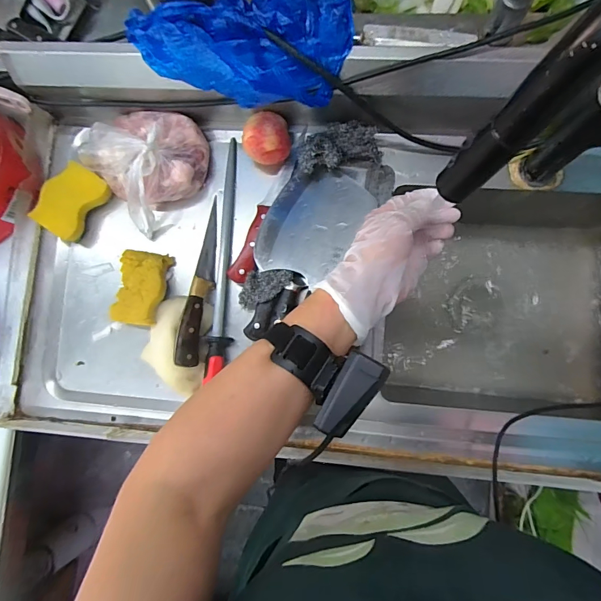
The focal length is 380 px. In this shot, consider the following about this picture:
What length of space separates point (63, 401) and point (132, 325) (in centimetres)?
16.0

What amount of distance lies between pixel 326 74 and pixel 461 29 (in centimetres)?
25.2

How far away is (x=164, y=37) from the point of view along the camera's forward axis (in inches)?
16.72

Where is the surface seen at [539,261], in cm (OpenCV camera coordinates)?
(43.9, -7.2, 70.5)

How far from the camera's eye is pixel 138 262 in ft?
1.814

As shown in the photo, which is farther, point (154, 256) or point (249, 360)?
point (154, 256)

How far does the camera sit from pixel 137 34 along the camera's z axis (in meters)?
0.447

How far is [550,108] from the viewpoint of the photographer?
8.16 inches

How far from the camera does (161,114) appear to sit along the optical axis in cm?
53.8

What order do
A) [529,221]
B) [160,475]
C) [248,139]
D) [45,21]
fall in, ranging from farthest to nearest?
[529,221]
[45,21]
[248,139]
[160,475]

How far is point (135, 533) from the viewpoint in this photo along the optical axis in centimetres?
23.5

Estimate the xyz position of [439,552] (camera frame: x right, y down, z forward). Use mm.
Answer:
(78, 141, 214)

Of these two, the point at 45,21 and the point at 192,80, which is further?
the point at 45,21

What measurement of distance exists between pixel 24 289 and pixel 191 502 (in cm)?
47.7

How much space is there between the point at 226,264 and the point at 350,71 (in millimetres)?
295

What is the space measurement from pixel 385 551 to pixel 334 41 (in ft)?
1.619

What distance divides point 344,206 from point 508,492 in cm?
106.8

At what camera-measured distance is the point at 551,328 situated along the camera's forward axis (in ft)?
2.254

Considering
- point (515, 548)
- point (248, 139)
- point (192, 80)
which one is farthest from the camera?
point (248, 139)

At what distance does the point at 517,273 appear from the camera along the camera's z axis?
707 mm

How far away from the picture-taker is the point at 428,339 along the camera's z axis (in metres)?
0.713

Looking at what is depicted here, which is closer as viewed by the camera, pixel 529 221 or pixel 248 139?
pixel 248 139

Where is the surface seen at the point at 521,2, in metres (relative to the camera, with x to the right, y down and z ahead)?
(0.265, -0.357, 0.460)
